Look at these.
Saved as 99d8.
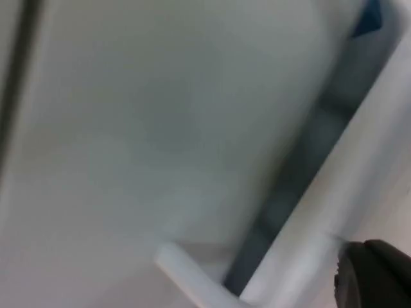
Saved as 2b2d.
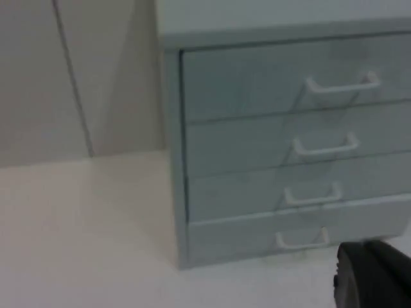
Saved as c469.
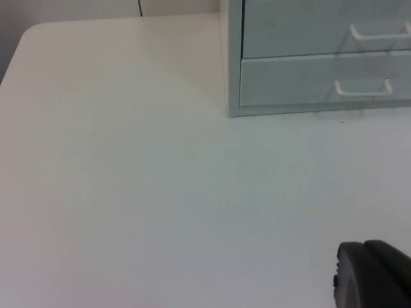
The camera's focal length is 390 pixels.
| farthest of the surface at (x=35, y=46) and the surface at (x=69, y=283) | the surface at (x=35, y=46) |
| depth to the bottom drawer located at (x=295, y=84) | 51.7 cm |
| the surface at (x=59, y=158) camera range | 52.3 cm |
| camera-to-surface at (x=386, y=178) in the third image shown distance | 48.1 cm |
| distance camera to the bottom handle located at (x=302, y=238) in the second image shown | 56.2 cm |
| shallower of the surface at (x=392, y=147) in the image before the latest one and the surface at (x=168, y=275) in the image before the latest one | the surface at (x=392, y=147) in the image before the latest one |
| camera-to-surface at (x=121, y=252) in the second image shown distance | 59.5 cm |
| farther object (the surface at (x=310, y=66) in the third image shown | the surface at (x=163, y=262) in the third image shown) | the surface at (x=310, y=66) in the third image shown |
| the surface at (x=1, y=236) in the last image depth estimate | 45.0 cm |
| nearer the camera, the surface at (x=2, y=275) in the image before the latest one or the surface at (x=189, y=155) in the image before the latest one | the surface at (x=189, y=155) in the image before the latest one |
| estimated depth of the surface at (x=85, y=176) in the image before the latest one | 72.8 cm |
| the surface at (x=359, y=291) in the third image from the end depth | 9.2 cm |
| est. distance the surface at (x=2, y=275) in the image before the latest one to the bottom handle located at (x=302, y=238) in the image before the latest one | 43.2 cm |
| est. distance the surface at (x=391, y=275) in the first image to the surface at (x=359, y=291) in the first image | 1.0 cm |
